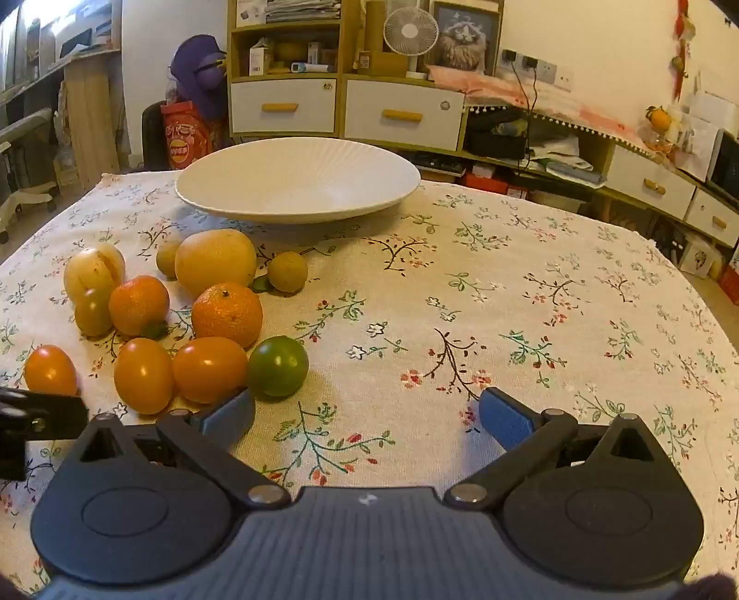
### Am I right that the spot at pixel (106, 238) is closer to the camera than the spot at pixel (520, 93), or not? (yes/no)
Yes.

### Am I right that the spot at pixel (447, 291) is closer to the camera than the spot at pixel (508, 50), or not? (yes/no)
Yes.

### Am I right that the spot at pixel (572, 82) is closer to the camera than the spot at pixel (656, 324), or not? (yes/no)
No.

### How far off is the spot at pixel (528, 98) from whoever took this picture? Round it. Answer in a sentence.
It's about 0.84 meters away.

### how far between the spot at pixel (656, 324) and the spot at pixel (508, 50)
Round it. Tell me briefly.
Around 1.24 meters.

